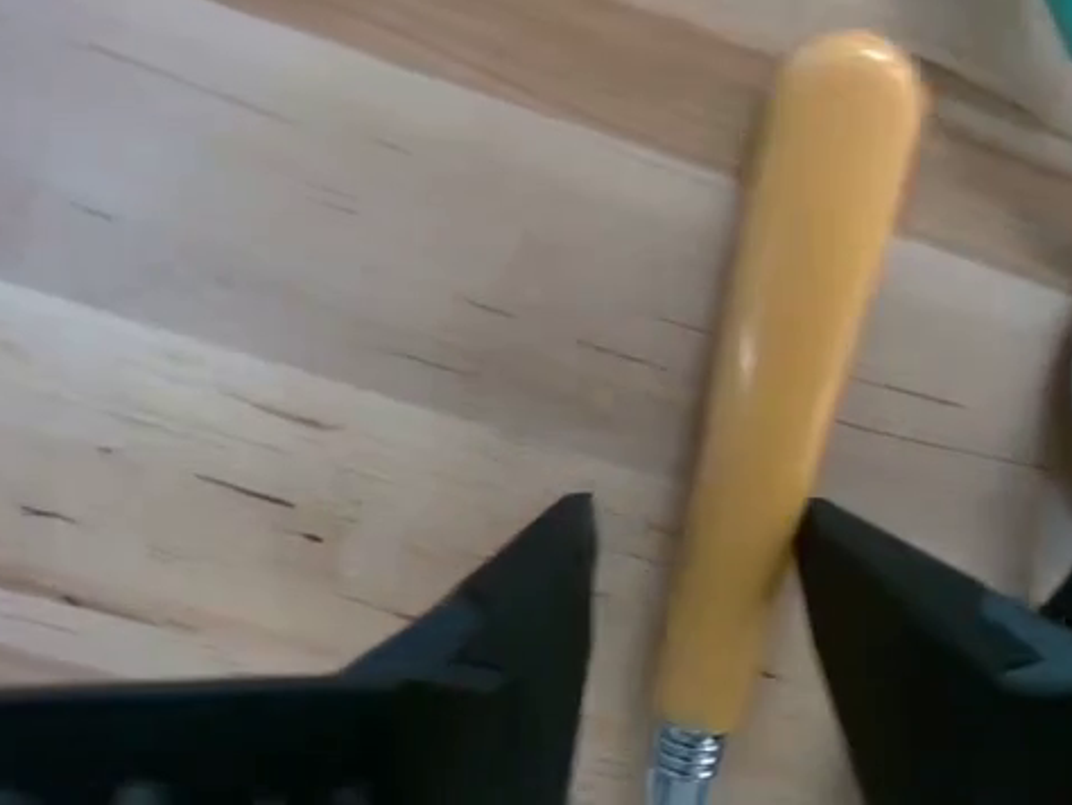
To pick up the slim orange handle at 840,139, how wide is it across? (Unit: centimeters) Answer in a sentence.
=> Measured across, the slim orange handle at 840,139 comes to 1.7 cm.
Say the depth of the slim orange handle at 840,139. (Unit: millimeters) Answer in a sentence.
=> Relative to the camera, the slim orange handle at 840,139 sits at a depth of 90 mm.
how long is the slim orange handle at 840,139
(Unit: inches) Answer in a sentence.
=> Measured end to end, the slim orange handle at 840,139 is approximately 3.9 in.
